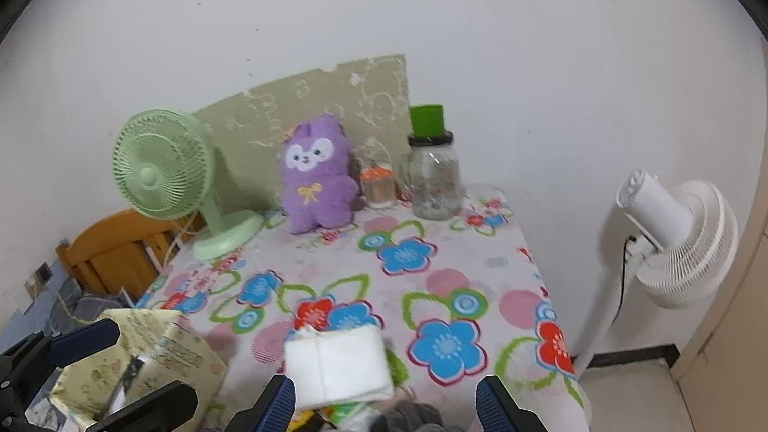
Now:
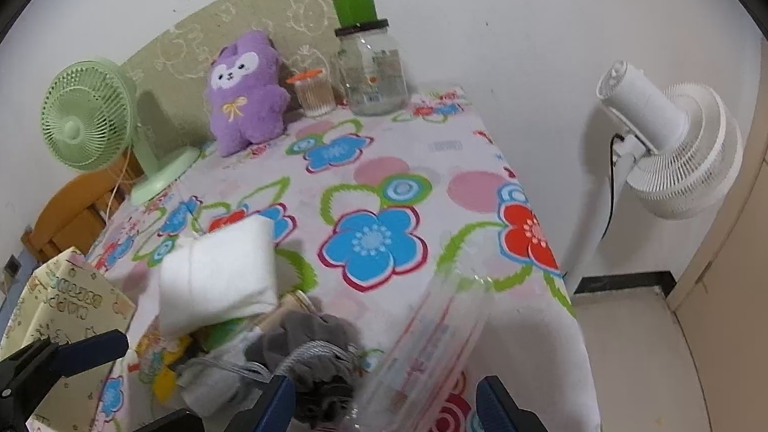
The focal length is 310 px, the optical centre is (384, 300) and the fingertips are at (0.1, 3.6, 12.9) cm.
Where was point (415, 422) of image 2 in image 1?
out of view
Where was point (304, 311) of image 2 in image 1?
[411, 401]
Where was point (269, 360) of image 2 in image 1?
out of view
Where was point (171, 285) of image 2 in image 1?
[302, 372]
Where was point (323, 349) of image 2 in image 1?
[436, 429]
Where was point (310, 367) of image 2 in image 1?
out of view
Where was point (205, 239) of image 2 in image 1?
[329, 337]
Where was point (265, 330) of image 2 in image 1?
[383, 412]
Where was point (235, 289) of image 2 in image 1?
[363, 384]
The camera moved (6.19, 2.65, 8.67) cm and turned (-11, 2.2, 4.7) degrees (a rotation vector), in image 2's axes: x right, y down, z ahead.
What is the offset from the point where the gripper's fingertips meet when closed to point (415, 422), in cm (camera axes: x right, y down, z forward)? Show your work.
Same point in image 1: out of view, so can't triangulate
Depth by eye ~ 12.6 cm
Right of the camera ~ 1.3 cm
Down from the camera ~ 5.3 cm
Offset = (right, down, depth) - fingertips = (1.3, 5.3, 12.6) - (0.1, 3.6, 12.9) = (1.2, 1.7, -0.3) cm
If I closed now, would that point be between the fingertips? maybe
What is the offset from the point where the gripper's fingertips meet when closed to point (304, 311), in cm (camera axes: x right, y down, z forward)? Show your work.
Same point in image 1: (411, 401)
Lens distortion: small
Corrected for the turn = (411, 401) rotated by (11, -2.2, -4.7) degrees = (404, 336)
Parallax in x = 404 - 304 = 100 px
Pixels from centre = 404 - 384 = 20 px
Depth = (focal length * move right - pixels from centre * move ahead) / parallax = (310 * 6.19 - 20 * 8.67) / 100 = (1918.9 - 173.4) / 100 = 1745.5 / 100 = 17.5 cm
Right of the camera ~ -4.7 cm
Down from the camera ~ 0.7 cm
Offset = (right, down, depth) - fingertips = (-4.7, 0.7, 17.5) - (0.1, 3.6, 12.9) = (-4.8, -2.9, 4.6) cm
If I closed now, would that point be between the fingertips? no
